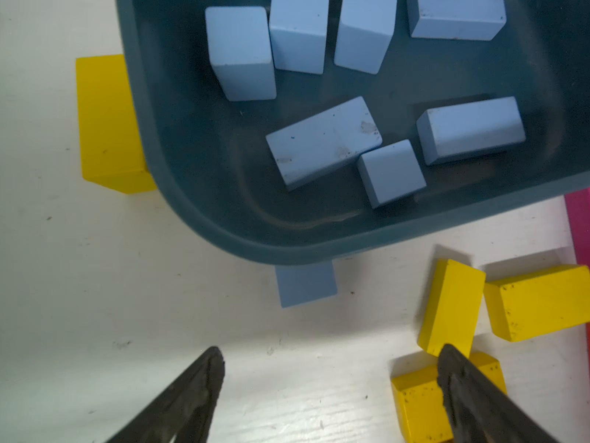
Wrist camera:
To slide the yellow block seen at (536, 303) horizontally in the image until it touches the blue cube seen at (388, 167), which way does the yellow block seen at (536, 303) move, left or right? Left
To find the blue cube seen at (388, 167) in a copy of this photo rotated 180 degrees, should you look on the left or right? Left
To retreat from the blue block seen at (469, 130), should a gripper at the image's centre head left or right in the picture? Left
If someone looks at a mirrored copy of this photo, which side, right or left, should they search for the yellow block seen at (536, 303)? Left
